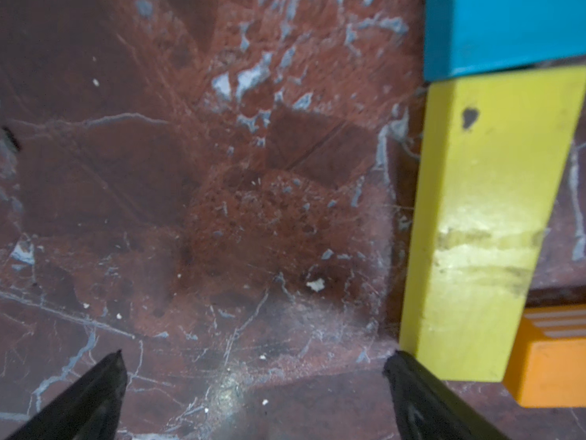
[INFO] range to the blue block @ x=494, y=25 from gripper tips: 111 millimeters
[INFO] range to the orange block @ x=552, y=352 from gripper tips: 94 millimeters
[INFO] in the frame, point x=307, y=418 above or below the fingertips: below
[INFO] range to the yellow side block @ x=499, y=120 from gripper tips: 98 millimeters
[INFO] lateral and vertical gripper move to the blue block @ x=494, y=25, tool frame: 52 millimeters to the right, 97 millimeters up
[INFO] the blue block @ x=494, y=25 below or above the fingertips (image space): above
